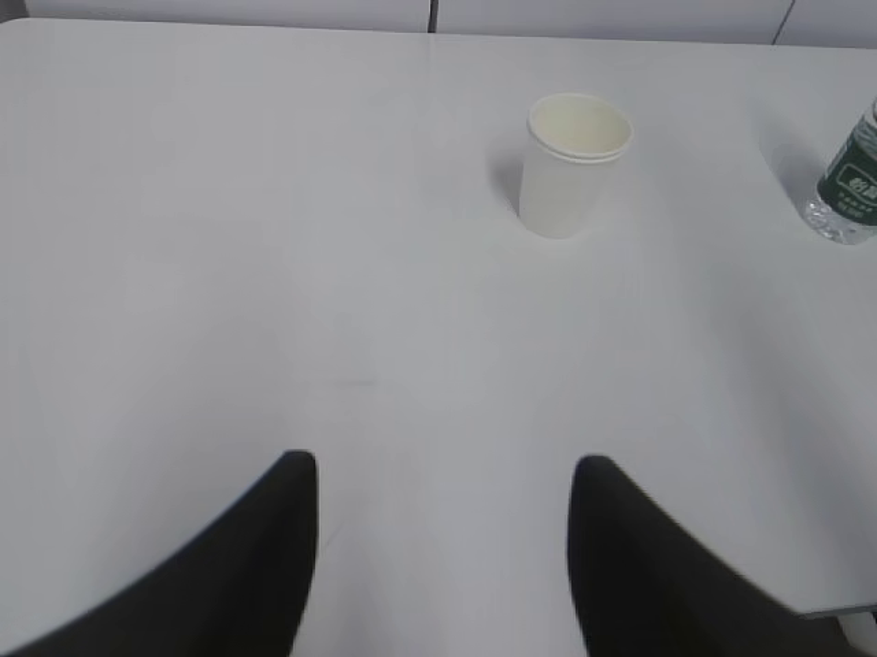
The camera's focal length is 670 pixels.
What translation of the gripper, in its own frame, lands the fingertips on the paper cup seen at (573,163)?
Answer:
Right 8.2 centimeters, up 0.2 centimeters, forward 34.1 centimeters
